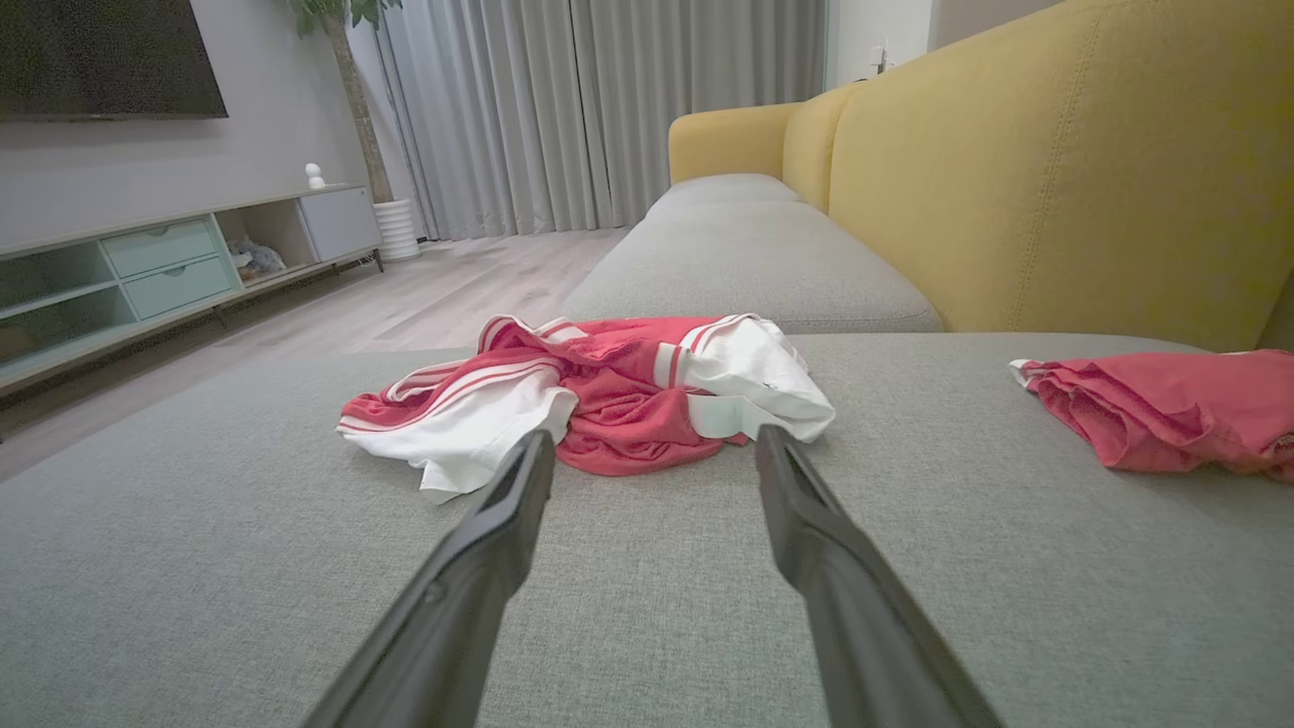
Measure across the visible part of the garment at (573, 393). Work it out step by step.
True span ≈ 30.4 cm
Endpoints: (336, 427), (803, 361)
Apparent span = √((803 − 336)² + (427 − 361)²) = 472 px
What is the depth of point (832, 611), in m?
0.070
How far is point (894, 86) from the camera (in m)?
0.971
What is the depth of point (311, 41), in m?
2.823
